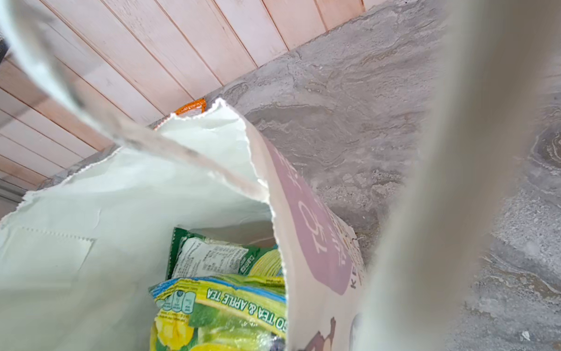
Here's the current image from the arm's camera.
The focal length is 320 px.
What depth would a depth sensor at the camera report for pixel (543,304)? Give it in inches. -> It's about 10.1 inches away.
What's the distance to pixel (293,58) from the camera position? Give it in inches. -> Pixel (293,58) sits about 22.0 inches away.
Please tell me whether pixel (482,331) or pixel (104,254) is farther from the camera. -> Farther: pixel (482,331)
What's nearer the camera in this picture, pixel (184,213) or pixel (5,284)? -> Pixel (5,284).
What's the camera depth reading for pixel (559,274)? Give it in inches. -> The depth is 10.3 inches.
Can you measure pixel (104,254) to pixel (559,274)? Give it in inches. -> Roughly 14.7 inches in a straight line.
